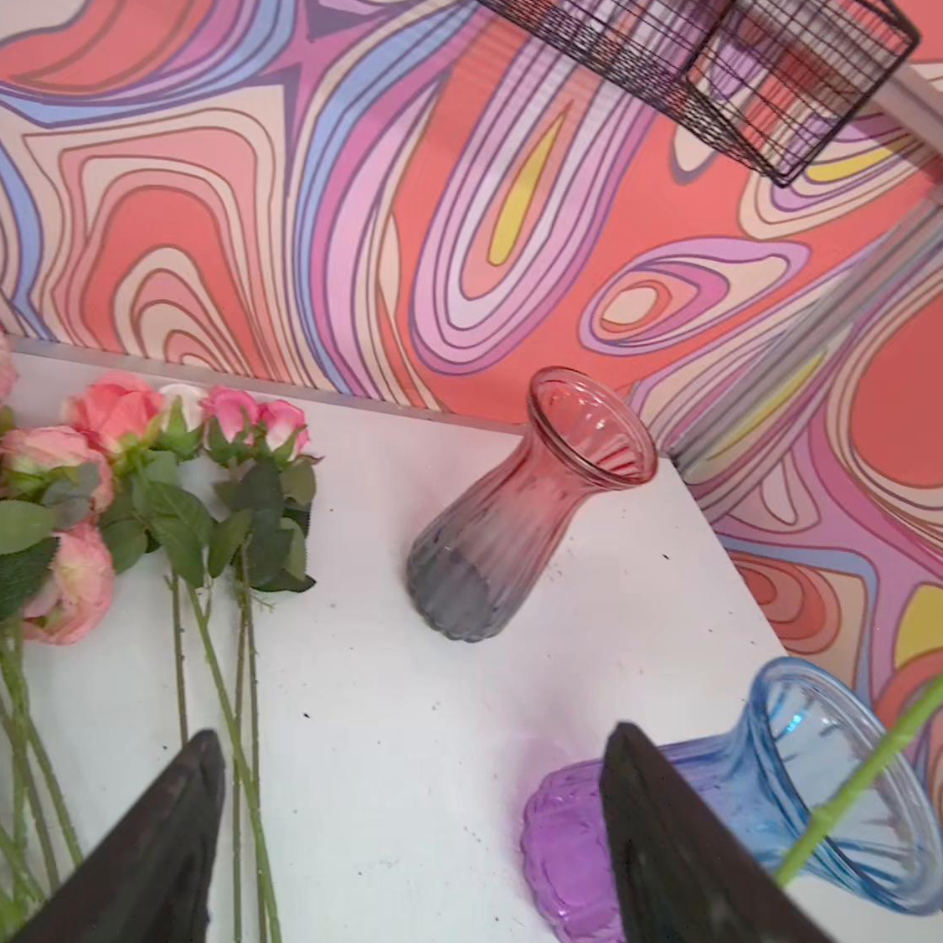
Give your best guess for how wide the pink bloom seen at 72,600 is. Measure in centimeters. 4.0cm
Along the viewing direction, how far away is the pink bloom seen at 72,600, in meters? 0.338m
